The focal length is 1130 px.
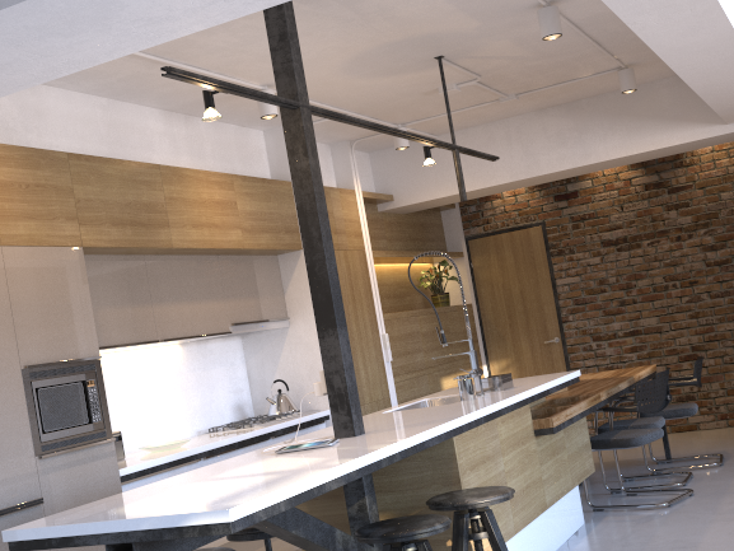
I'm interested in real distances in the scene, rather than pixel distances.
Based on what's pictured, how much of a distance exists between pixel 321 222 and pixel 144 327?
1873 mm

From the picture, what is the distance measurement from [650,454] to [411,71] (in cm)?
368

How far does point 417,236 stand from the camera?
10.5m

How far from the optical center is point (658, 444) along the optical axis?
9.90 metres

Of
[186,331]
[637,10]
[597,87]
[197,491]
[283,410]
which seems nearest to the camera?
[197,491]

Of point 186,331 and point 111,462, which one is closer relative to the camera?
point 111,462

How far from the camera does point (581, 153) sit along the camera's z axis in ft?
29.6

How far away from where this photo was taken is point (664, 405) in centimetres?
730

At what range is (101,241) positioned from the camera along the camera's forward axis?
5681mm

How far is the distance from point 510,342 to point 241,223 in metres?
4.63

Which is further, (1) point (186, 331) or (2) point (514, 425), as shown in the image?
(1) point (186, 331)

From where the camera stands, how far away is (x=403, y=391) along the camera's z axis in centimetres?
909

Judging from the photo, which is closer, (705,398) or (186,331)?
(186,331)

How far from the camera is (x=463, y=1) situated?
5704 millimetres

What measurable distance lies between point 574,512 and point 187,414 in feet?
8.13

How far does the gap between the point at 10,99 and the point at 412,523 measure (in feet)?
9.76

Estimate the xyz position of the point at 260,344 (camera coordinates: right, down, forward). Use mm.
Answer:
(-761, 489, 7980)

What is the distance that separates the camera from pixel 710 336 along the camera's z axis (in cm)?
1038

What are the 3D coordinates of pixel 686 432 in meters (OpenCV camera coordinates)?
(2.88, 1.42, 10.46)

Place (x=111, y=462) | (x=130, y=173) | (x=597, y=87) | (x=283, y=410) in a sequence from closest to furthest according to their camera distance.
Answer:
1. (x=111, y=462)
2. (x=130, y=173)
3. (x=283, y=410)
4. (x=597, y=87)

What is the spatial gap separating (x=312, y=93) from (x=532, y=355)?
15.6ft

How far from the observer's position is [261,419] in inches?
290

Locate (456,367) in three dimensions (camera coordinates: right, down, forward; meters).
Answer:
(0.80, 0.84, 10.34)
